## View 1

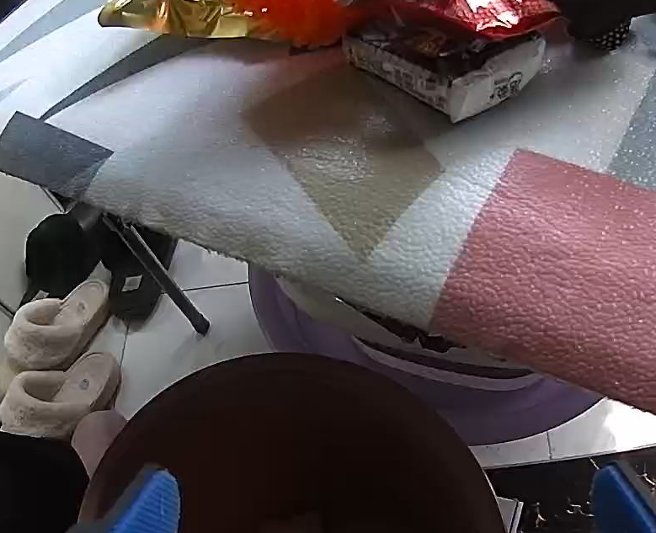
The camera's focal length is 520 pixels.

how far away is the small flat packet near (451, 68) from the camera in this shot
Roughly 15.9 centimeters from the viewpoint.
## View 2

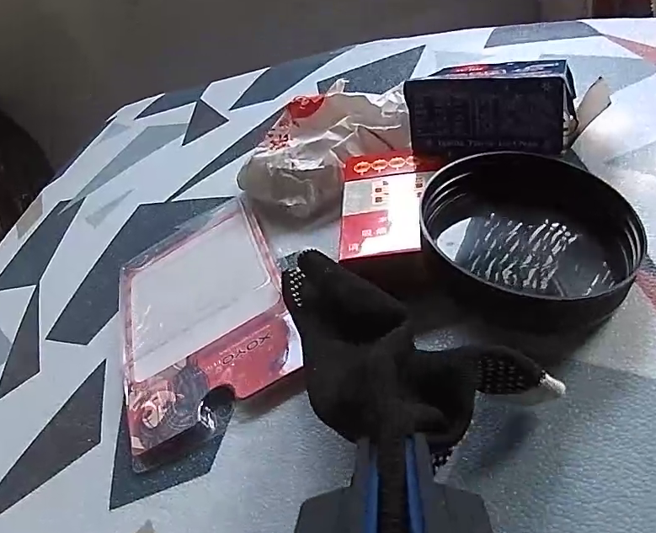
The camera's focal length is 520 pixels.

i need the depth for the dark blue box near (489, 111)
It's about 24.4 centimeters away.
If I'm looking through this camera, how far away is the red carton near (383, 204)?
Somewhere near 24.5 centimeters.
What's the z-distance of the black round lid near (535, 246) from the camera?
Estimated at 20.6 centimeters.
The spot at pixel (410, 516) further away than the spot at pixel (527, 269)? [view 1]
Yes
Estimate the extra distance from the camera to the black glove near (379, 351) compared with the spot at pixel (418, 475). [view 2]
Looks like 6.4 centimeters.
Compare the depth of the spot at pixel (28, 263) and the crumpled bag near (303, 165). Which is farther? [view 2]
The spot at pixel (28, 263) is more distant.
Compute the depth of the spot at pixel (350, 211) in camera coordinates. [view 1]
16.1 centimeters from the camera.
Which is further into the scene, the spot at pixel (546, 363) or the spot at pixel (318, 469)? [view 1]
The spot at pixel (318, 469) is farther.
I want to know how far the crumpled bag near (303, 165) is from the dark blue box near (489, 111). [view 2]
roughly 11.4 centimeters
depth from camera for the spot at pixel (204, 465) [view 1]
The spot at pixel (204, 465) sits about 35.6 centimeters away.
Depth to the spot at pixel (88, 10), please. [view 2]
Approximately 101.4 centimeters.
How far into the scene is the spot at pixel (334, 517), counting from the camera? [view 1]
It's roughly 41.9 centimeters from the lens.
